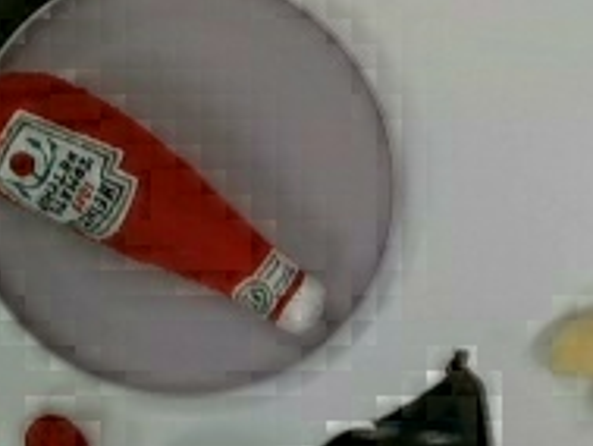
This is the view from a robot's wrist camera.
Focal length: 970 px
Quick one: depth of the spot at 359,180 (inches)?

approximately 23.0 inches

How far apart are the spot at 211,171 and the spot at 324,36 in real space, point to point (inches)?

approximately 4.2 inches

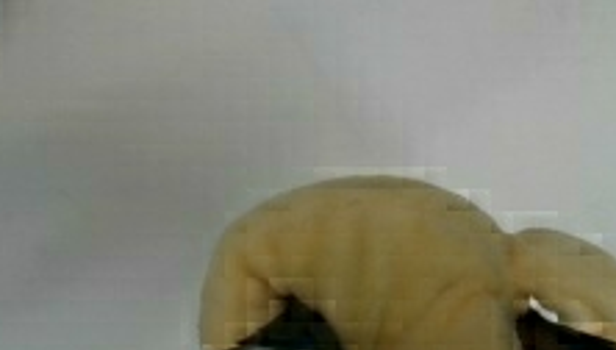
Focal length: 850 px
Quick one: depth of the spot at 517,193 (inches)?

approximately 11.9 inches

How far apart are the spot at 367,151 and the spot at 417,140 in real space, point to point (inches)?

approximately 0.7 inches

